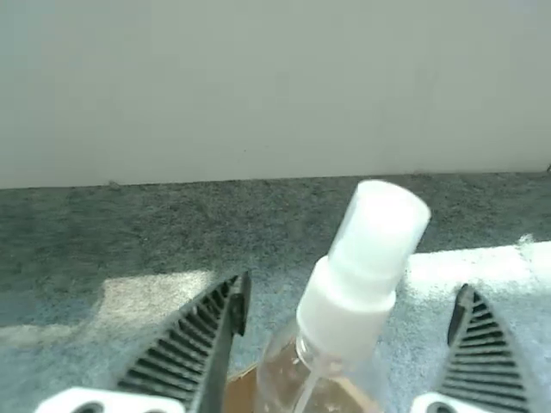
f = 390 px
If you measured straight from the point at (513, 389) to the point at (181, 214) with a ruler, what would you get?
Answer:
251 millimeters
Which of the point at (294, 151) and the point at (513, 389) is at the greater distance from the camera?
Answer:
the point at (294, 151)
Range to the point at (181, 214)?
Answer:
294 millimeters
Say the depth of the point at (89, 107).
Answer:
273 millimeters
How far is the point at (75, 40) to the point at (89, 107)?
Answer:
46 millimeters
